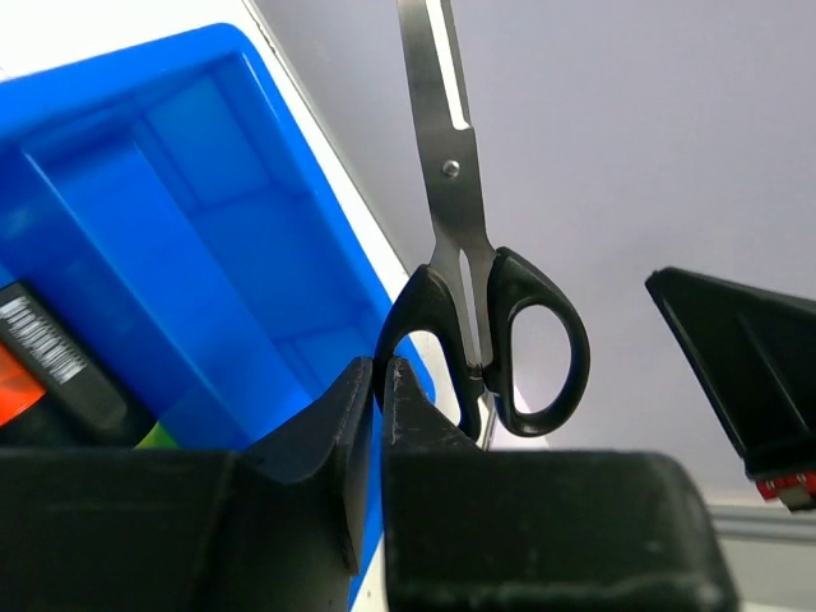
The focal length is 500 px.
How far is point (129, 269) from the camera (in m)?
0.220
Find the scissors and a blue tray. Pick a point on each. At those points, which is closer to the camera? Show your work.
Scissors: pixel (508, 286), depth ≈ 14.1 cm
Blue tray: pixel (171, 216), depth ≈ 24.1 cm
Compare the depths: 14.1 < 24.1
Closer to the camera: scissors
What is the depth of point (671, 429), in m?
0.571
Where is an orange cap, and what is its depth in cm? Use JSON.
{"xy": [21, 392], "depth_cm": 16.3}
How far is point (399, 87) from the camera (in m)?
0.380
